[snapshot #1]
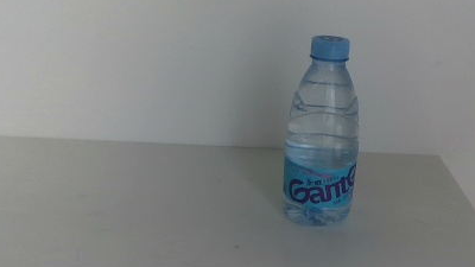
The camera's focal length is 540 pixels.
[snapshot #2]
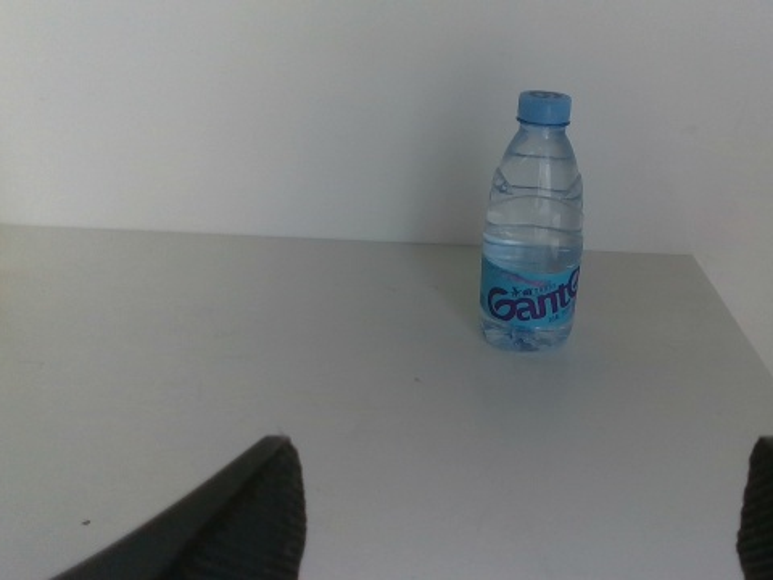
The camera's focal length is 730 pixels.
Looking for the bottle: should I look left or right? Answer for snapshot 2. Right
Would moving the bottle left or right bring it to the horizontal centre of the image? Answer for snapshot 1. Left
